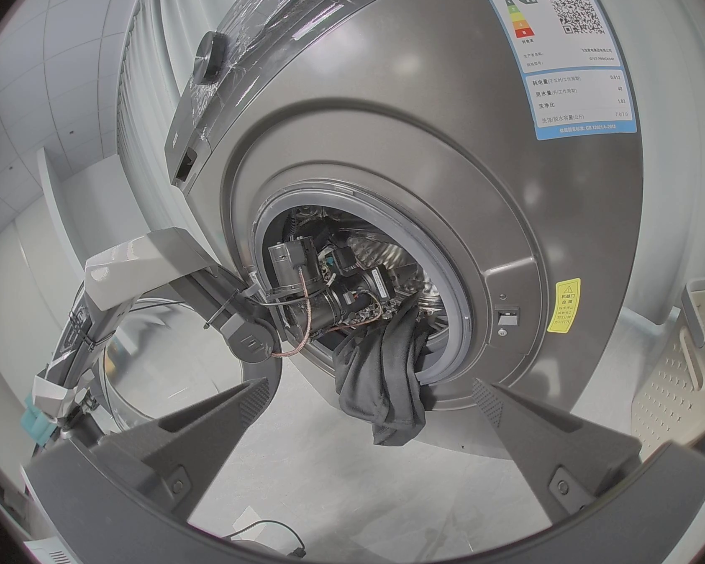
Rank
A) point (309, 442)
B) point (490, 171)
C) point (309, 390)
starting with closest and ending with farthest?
point (490, 171)
point (309, 442)
point (309, 390)

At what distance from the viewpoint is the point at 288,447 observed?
599 mm

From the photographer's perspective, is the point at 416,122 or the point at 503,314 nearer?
the point at 416,122

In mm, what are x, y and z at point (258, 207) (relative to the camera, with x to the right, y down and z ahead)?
(-122, -95, 260)

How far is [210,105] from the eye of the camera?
171 mm

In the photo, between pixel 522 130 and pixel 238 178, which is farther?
pixel 238 178

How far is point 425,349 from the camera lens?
0.319 m

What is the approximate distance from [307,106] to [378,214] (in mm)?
105

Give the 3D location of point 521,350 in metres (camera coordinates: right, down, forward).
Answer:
(0.164, 0.070, 0.172)

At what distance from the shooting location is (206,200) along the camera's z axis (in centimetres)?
30.5

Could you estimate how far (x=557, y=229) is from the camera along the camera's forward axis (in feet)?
0.330

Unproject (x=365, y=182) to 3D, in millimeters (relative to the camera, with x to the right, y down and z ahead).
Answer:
(10, -82, 167)

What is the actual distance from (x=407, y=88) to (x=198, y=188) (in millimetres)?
352

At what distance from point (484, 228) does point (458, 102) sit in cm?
8.5

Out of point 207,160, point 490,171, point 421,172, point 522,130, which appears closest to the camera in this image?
point 522,130

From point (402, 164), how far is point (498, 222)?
0.259 ft

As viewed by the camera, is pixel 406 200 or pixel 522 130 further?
pixel 406 200

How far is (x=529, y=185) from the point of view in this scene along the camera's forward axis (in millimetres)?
98

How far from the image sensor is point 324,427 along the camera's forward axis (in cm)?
62.5

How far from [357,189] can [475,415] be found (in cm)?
35.3

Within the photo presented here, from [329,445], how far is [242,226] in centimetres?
63.8

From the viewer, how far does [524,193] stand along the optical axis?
10.2cm

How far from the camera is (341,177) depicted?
176mm
